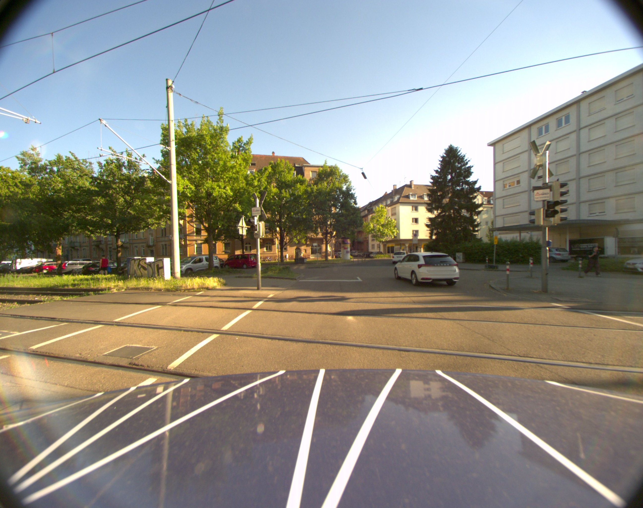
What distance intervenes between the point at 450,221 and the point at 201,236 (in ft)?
135

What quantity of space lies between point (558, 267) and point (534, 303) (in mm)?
18027

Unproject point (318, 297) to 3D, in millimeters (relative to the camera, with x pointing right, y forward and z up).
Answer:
(-160, 8272, -1507)

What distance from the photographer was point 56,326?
18.8 feet

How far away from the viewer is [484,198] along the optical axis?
55418mm

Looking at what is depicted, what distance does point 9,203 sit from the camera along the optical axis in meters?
20.3

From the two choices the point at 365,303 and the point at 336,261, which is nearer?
the point at 365,303

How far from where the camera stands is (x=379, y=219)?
1886 inches

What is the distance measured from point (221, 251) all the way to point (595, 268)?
4636cm

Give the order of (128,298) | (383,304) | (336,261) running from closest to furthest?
(383,304)
(128,298)
(336,261)

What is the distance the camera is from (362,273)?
17.8 m

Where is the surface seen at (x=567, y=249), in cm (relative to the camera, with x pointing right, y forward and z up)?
(2612, 2408, 73)

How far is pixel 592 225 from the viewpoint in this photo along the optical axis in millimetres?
24644

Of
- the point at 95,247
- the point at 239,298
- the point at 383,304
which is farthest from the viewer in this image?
the point at 95,247

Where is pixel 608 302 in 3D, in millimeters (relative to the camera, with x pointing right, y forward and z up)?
(8359, 6600, -1357)

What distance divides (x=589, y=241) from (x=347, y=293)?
30.7 meters

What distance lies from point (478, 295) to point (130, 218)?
90.6 feet

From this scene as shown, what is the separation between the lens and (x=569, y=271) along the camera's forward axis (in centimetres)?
1636

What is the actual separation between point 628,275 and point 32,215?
4590 centimetres

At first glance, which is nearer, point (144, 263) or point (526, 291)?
point (526, 291)

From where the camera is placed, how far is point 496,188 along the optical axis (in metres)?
37.3

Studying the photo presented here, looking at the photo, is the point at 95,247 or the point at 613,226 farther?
the point at 95,247

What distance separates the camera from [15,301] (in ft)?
33.4
